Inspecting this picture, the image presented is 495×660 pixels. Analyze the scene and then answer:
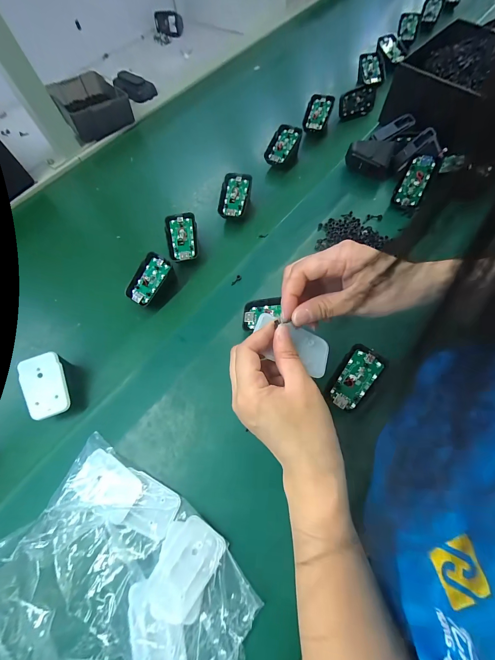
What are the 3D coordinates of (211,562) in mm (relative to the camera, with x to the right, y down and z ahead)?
(-32, 207, 248)

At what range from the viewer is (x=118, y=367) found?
0.348 meters

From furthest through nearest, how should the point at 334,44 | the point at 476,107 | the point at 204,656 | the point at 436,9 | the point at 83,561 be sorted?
the point at 334,44 → the point at 436,9 → the point at 476,107 → the point at 83,561 → the point at 204,656

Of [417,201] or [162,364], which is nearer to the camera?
[162,364]

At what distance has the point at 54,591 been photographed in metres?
0.246

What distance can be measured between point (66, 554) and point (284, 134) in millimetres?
623

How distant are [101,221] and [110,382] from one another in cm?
43.1

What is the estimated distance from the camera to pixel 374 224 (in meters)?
0.417

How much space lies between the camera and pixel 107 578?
25.5cm

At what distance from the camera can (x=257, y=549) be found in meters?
0.257

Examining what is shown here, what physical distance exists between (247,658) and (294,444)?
19.9 cm

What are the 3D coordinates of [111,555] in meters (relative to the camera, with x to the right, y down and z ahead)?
(-0.129, 0.213, 0.263)

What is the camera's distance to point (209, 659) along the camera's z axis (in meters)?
0.221

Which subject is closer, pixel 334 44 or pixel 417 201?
pixel 417 201

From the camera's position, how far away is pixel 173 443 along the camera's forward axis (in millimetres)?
305

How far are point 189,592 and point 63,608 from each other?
0.368ft

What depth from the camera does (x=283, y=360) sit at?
21.5cm

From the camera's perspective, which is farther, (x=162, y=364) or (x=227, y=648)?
(x=162, y=364)

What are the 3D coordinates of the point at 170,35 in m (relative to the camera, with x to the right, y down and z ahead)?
(-0.195, -0.747, 0.706)

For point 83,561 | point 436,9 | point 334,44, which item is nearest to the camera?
point 83,561

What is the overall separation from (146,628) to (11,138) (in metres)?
0.820

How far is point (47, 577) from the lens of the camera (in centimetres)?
25.0

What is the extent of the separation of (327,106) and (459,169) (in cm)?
25.1
